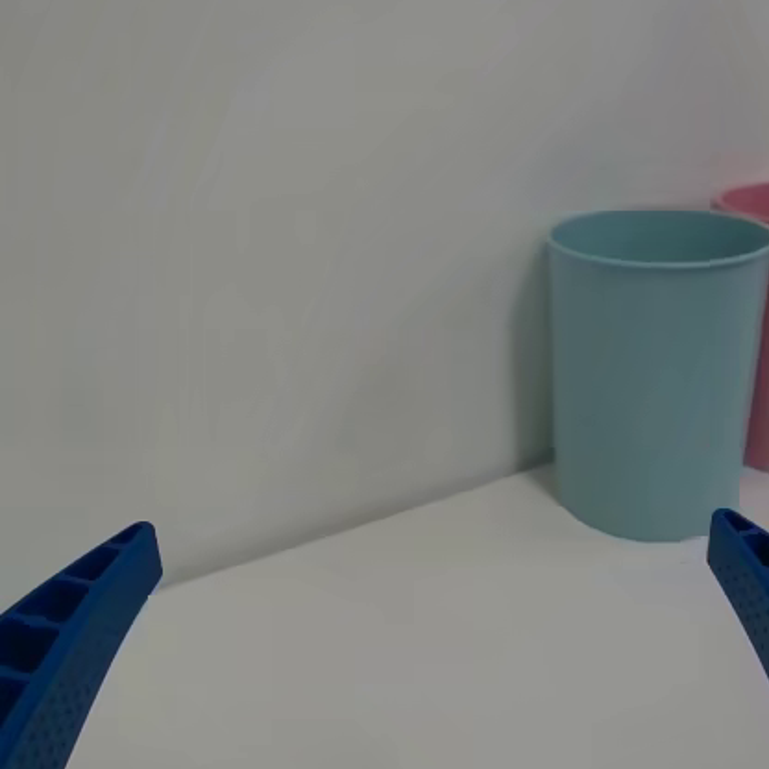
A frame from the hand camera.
the light blue bin @ (655, 348) length estimate	10.4 inches
the light blue bin @ (655, 348) span across	5.6 inches
the light blue bin @ (655, 348) distance to camera	19.3 inches
